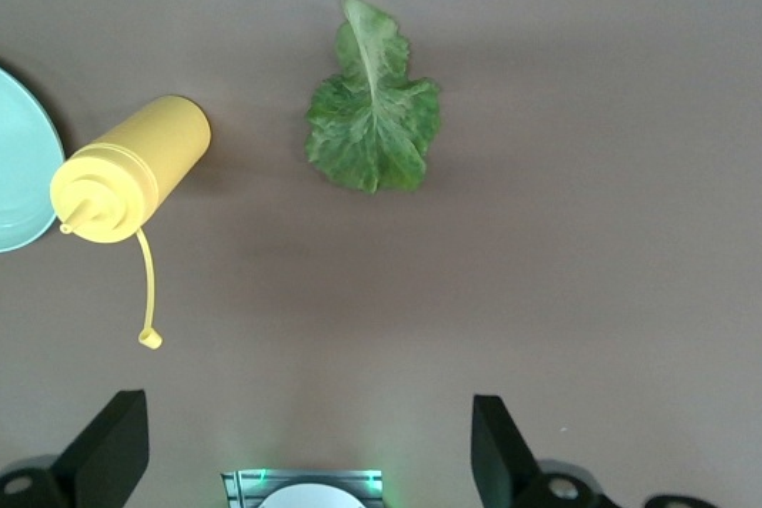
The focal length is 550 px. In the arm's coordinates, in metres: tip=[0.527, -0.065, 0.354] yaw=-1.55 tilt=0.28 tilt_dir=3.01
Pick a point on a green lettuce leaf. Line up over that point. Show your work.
Green lettuce leaf: at (374, 120)
Where the gripper would land: (351, 124)
Error right in the image ≈ 0.020 m
Error up in the image ≈ 0.004 m
Image right, in the arm's axes = (cos(yaw), sin(yaw)) = (cos(-1.55), sin(-1.55)) = (0.021, -1.000)
Image up, in the arm's axes = (-sin(yaw), cos(yaw)) = (1.000, 0.021)
Move = error right × image right + error up × image up = 0.020 × (0.021, -1.000) + 0.004 × (1.000, 0.021) = (0.004, -0.020) m
Target = tip + move = (0.527, -0.065) + (0.004, -0.020) = (0.531, -0.085) m
Distance to move = √(0.004² + (-0.020)²) = 0.02040 m
Lined up to begin with (within 0.02 m)? 0.02040 ≥ 0.02, so no
